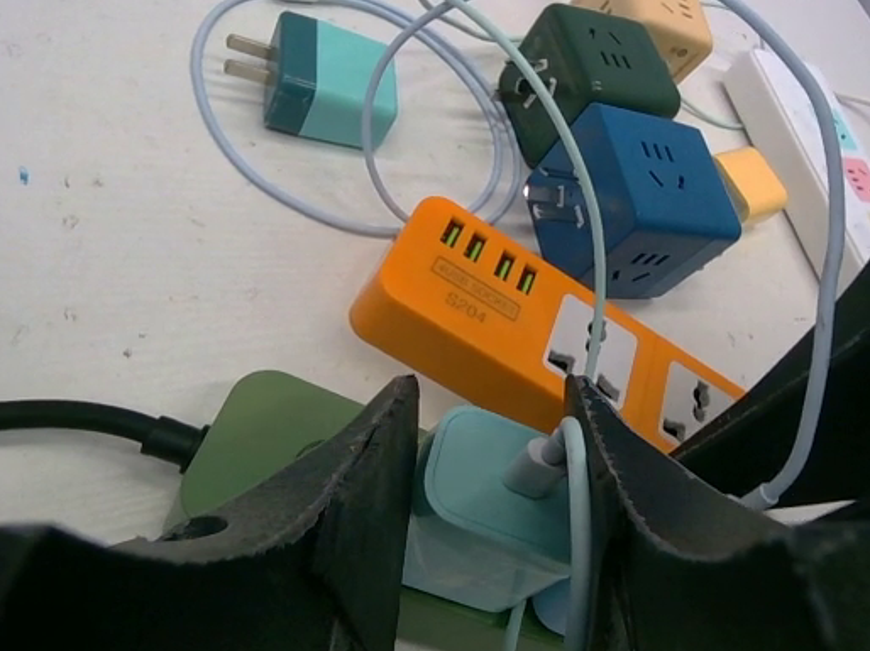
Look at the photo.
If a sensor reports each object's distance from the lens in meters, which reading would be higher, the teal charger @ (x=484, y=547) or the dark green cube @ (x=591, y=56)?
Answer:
The dark green cube
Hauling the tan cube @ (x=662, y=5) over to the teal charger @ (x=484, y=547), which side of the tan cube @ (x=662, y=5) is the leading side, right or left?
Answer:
Left
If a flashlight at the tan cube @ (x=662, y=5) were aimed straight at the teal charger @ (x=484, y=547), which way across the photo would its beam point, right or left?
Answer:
Left
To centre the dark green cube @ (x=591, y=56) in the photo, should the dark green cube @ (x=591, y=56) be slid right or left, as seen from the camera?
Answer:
Left
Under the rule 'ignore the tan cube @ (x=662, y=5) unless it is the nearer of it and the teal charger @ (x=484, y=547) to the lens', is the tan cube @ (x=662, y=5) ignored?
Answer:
Yes
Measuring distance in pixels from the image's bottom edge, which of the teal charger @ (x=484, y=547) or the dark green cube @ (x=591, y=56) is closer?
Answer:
The teal charger
